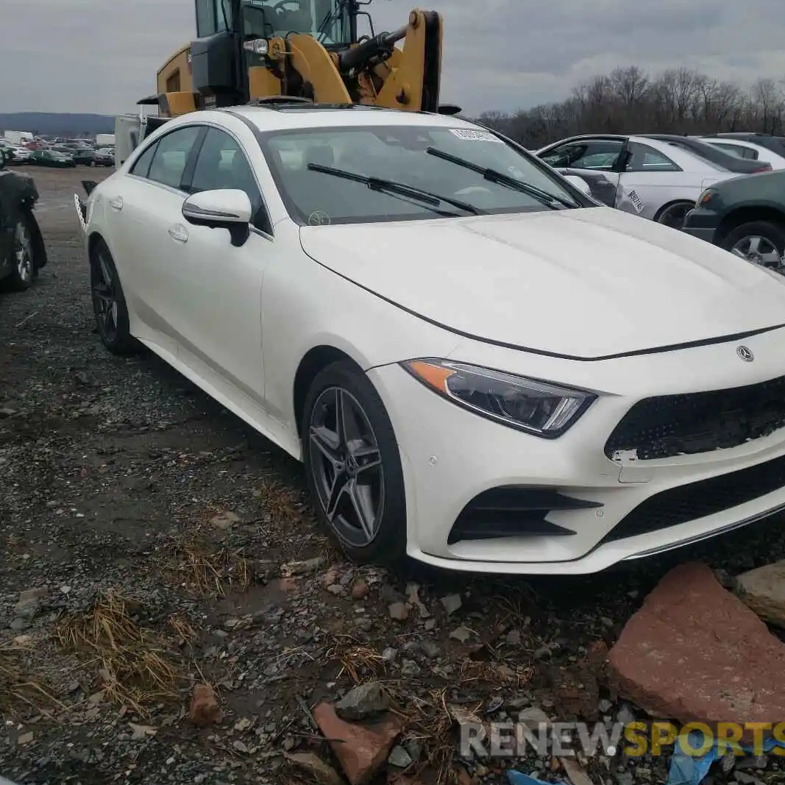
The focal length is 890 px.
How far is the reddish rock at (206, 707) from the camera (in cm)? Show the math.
Edges: (204, 682), (204, 726)
Real size ≈ 12.1 cm
Apparent size = 726 - 682 = 44 px
Depth = focal length · real size / apparent size = 890 · 12.1 / 44 = 244.8 cm
